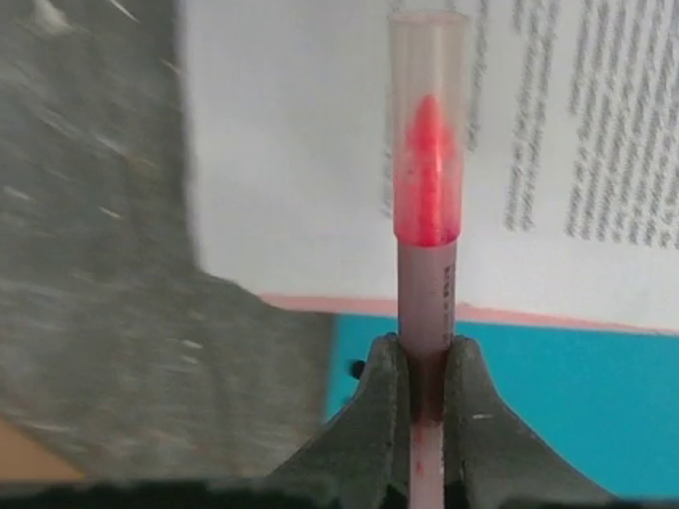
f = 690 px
Does the spot at (310, 109) appear closer to the camera than the spot at (409, 200) in this picture? Reply YES or NO.
=> NO.
Does the spot at (120, 185) appear closer to the camera than the spot at (376, 34) in this picture? Reply YES or NO.
=> NO.
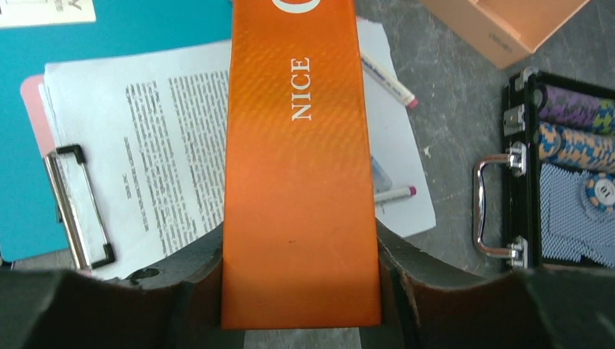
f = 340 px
Does the spot at (34, 238) appear closer to the camera than the spot at (534, 41) in this picture? Reply YES or NO.
=> YES.
Does the spot at (538, 230) appear closer to the camera than the spot at (176, 197) in this picture? Reply YES or NO.
=> NO.
